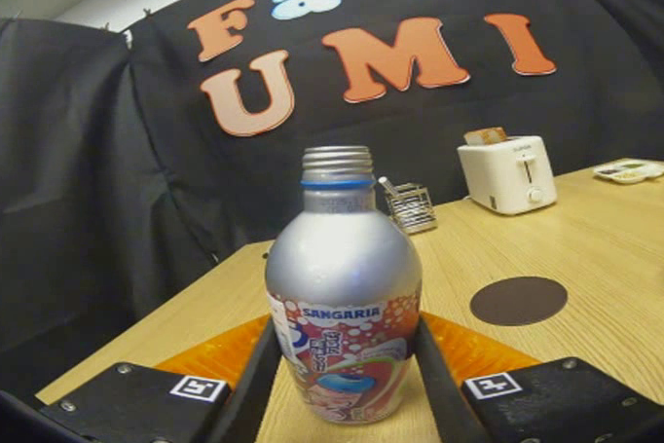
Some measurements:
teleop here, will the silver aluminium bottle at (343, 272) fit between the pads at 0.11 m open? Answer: Yes.
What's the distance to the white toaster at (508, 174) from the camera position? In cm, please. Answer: It's 50.2 cm away.
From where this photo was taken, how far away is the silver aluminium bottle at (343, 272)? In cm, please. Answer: Roughly 9.7 cm.
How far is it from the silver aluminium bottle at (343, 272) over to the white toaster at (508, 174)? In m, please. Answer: My estimate is 0.513 m.
